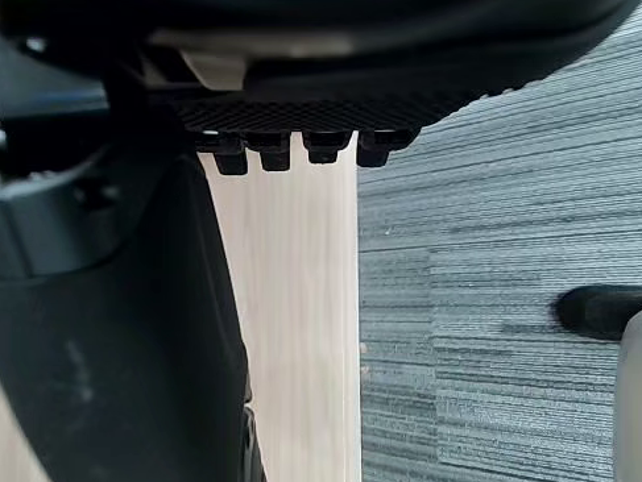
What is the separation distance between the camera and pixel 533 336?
1.834 feet

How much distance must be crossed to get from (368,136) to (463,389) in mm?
575

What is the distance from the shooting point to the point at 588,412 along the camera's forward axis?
0.519 m

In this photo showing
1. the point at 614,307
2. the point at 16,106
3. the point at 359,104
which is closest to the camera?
the point at 16,106

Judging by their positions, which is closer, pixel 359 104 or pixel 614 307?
pixel 359 104

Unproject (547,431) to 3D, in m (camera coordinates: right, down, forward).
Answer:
(0.301, 0.254, 0.536)

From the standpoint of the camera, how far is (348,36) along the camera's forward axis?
4.8cm

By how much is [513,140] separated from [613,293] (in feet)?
0.812

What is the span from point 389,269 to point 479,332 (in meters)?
0.166

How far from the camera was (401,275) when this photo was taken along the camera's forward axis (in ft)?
2.153

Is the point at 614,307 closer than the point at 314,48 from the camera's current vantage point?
No

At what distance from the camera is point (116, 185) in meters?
0.044

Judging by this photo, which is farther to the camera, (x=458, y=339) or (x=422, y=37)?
(x=458, y=339)

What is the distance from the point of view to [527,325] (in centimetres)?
56.3

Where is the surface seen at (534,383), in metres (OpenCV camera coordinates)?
(0.290, 0.195, 0.551)

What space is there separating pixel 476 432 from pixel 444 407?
52mm

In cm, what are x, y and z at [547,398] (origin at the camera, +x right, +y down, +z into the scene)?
(30.3, 21.1, 54.1)

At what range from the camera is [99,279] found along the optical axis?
4.3 centimetres

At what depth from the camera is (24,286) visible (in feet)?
0.135

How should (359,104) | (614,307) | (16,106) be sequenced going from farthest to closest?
(614,307), (359,104), (16,106)

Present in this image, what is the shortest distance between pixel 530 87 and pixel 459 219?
8.40 inches

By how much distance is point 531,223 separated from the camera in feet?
1.898

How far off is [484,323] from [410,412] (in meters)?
0.181
